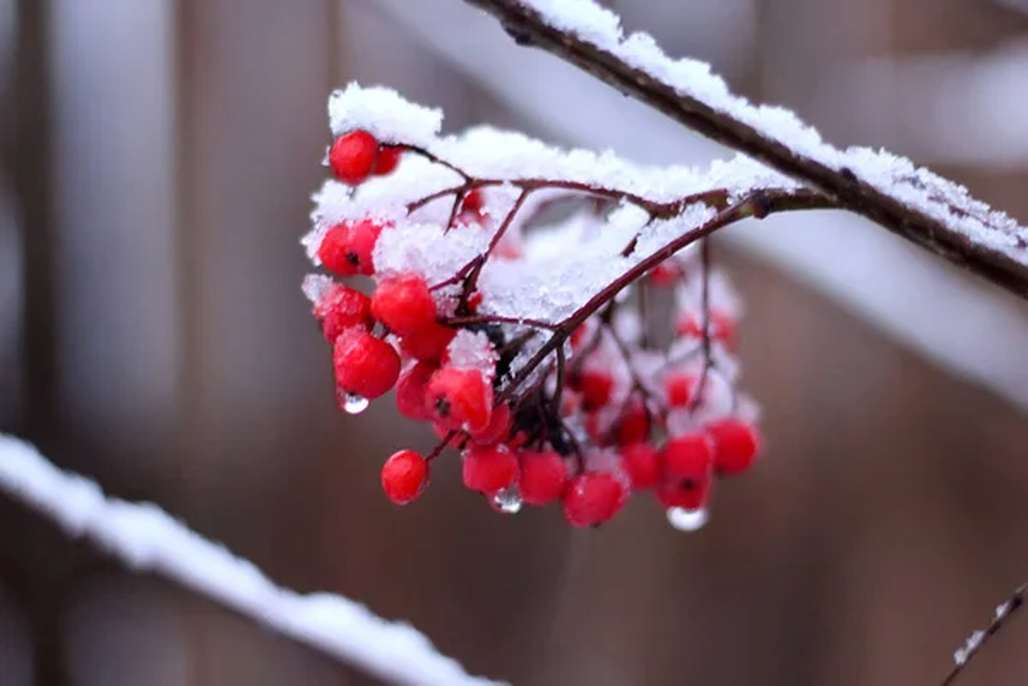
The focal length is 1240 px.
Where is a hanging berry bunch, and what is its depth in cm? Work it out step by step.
Pixel: (535, 309)
Endpoints: (326, 186), (758, 446)
Apparent size = √((758 − 326)² + (446 − 186)²) = 504 px
Actual size ≈ 7.2 cm
Depth = focal length × actual size ÷ apparent size = 1240 × 7.2 ÷ 504 = 17.7 cm
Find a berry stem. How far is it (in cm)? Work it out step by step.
Pixel: (641, 268)
Endpoints: (501, 395), (812, 192)
Apparent size = √((812 − 501)² + (395 − 192)²) = 371 px
Actual size ≈ 4.5 cm
Depth = focal length × actual size ÷ apparent size = 1240 × 4.5 ÷ 371 = 15.0 cm
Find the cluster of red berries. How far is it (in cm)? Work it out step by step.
Pixel: (533, 422)
Endpoints: (324, 288), (742, 470)
Apparent size = √((742 − 324)² + (470 − 288)²) = 456 px
Actual size ≈ 6.8 cm
Depth = focal length × actual size ÷ apparent size = 1240 × 6.8 ÷ 456 = 18.5 cm
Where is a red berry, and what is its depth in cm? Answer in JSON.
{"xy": [364, 364], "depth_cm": 16.6}
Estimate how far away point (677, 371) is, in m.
0.239
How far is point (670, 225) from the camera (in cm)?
16.2
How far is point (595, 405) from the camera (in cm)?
21.7
